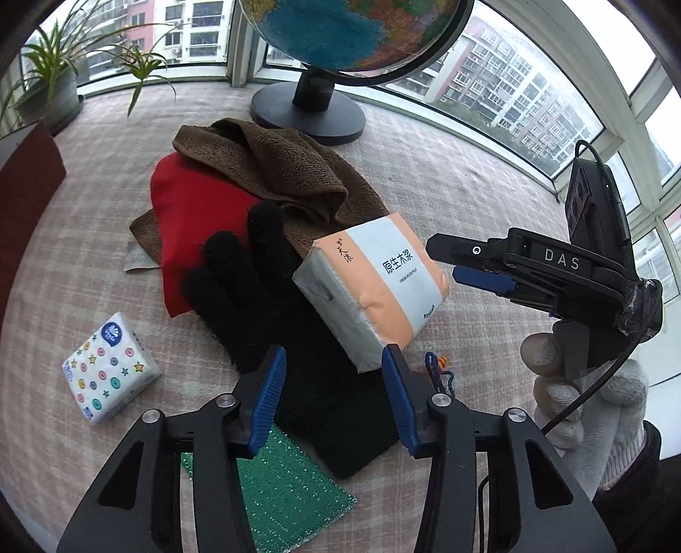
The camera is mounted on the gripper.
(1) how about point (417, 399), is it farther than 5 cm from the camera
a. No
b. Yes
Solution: b
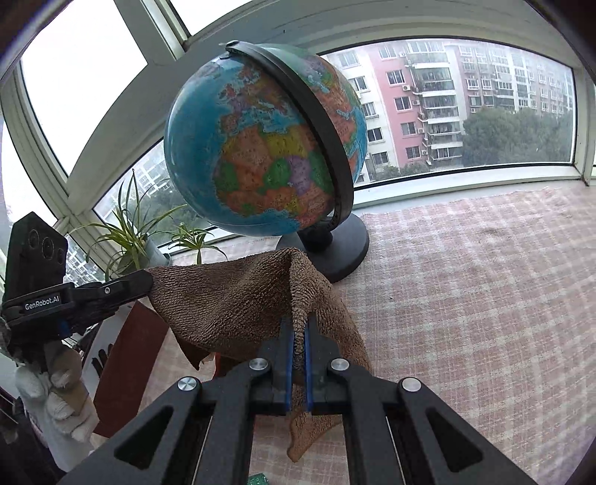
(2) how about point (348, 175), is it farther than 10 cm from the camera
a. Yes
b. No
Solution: a
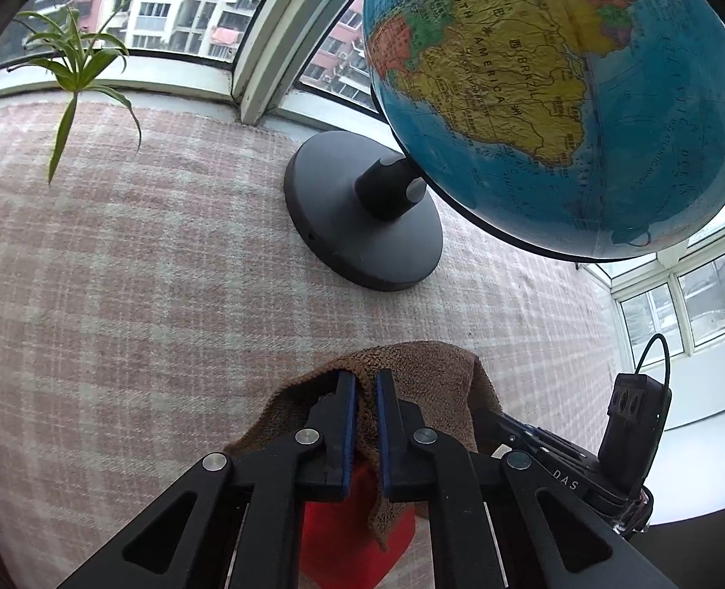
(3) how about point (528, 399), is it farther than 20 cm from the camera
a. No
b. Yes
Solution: b
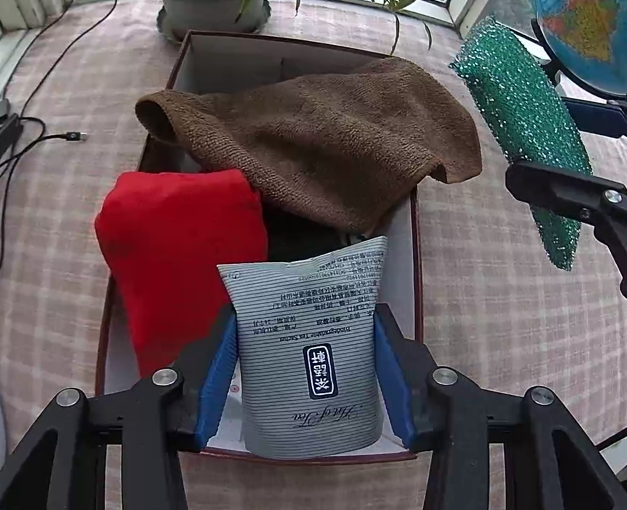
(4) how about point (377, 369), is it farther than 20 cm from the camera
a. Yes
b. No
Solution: b
